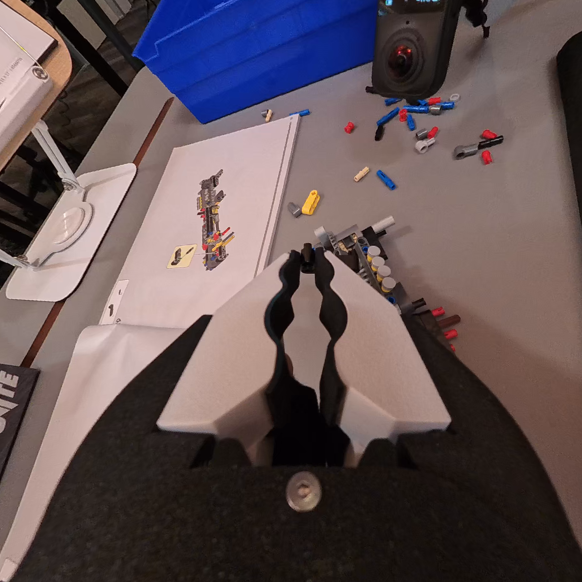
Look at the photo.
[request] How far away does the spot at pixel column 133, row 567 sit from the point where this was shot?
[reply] That's 0.044 meters.
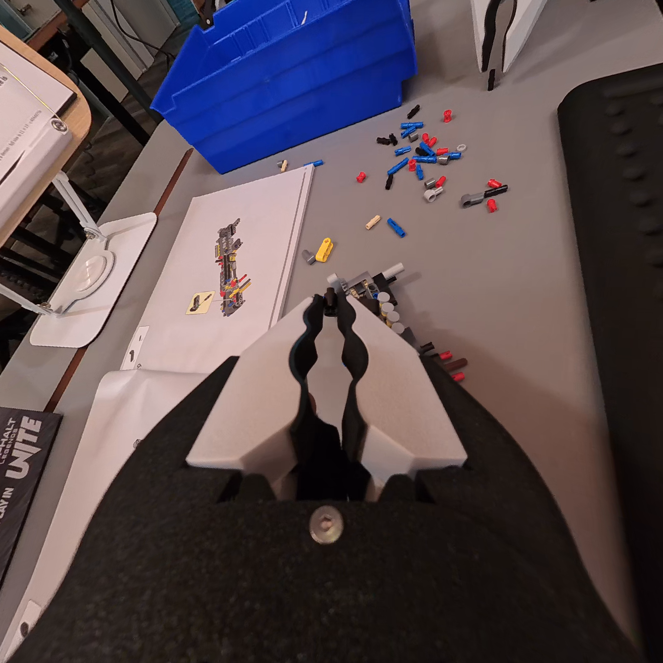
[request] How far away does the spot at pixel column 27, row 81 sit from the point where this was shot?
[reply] That's 0.296 meters.
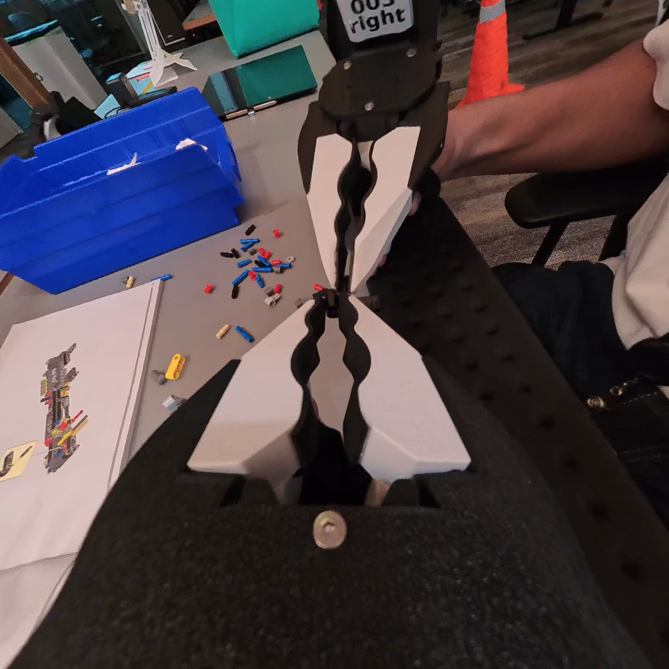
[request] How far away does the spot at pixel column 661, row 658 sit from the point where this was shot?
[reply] That's 0.109 meters.
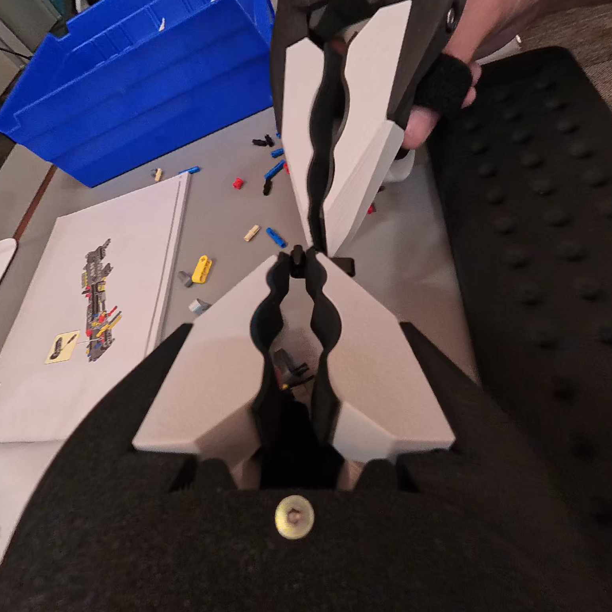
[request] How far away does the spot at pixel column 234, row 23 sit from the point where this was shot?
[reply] That's 0.263 meters.
